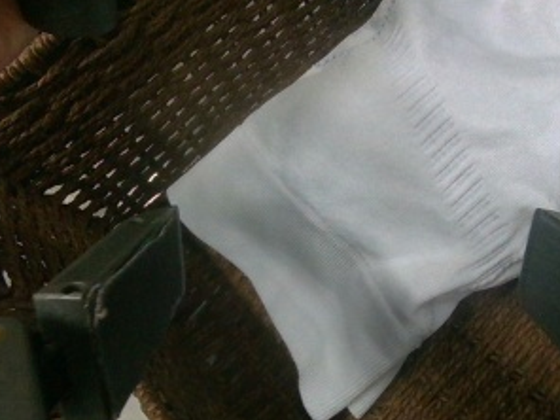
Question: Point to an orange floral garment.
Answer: Orange floral garment not found.

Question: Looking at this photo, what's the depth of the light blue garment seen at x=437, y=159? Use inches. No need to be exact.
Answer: 6

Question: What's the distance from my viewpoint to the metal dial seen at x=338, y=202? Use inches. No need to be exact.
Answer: Not in this picture.

